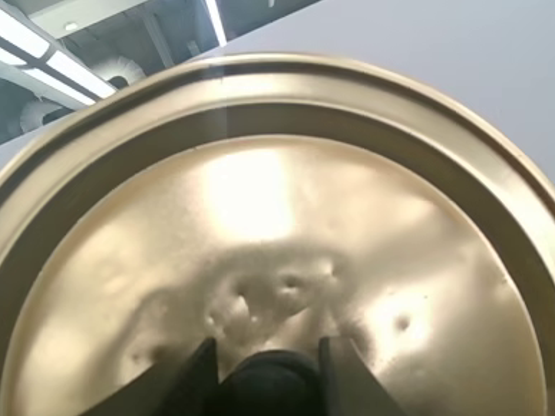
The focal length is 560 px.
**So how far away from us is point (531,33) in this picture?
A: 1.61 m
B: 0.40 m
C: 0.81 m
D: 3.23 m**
B: 0.40 m

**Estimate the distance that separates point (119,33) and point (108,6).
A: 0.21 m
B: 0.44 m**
A: 0.21 m

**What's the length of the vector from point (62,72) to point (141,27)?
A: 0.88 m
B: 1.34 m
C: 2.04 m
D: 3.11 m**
A: 0.88 m

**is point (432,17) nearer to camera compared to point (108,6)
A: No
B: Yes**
B: Yes

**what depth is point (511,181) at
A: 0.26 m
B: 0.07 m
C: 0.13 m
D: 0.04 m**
C: 0.13 m

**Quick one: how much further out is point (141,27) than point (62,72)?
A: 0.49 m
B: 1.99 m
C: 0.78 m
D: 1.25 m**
C: 0.78 m

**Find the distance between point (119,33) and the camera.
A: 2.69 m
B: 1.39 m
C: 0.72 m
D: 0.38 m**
A: 2.69 m

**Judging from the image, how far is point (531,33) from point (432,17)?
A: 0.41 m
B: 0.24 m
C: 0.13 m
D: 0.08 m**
D: 0.08 m

